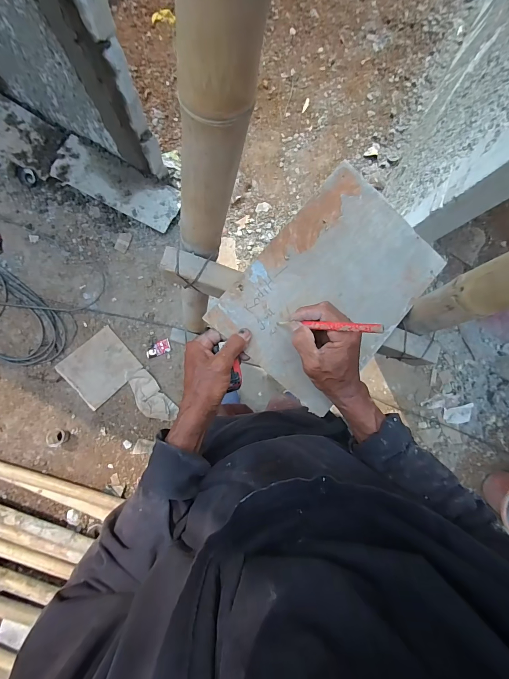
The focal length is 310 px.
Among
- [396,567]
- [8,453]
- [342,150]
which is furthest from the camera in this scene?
[342,150]

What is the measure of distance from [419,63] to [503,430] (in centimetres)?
196.2

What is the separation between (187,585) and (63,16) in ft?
4.143

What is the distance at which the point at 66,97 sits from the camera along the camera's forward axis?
4.013 ft

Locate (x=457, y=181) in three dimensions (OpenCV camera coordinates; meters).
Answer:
(0.510, -0.396, 0.780)

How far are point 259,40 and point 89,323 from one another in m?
1.401

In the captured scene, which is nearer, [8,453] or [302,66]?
[8,453]

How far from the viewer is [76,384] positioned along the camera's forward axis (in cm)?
134.9

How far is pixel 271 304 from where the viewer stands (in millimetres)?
471

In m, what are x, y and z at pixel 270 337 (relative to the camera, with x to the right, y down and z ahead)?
(0.025, -0.003, 0.469)

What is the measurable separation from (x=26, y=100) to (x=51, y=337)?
3.492ft

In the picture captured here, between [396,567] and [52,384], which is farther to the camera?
[52,384]

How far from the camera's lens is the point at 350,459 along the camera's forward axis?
413 mm

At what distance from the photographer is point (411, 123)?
162.2cm

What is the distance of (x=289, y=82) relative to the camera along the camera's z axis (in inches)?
61.35

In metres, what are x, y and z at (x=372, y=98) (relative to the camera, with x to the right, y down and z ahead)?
(0.601, -1.224, 1.579)

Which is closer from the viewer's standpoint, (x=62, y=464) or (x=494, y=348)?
(x=62, y=464)

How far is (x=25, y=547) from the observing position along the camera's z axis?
1.179 meters

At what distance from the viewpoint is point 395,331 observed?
513 mm

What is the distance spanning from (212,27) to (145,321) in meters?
1.326

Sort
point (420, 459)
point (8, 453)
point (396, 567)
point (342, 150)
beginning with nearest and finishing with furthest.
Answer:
point (396, 567) → point (420, 459) → point (8, 453) → point (342, 150)

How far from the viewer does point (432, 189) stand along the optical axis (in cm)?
90.3

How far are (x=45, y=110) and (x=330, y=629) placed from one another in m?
1.962
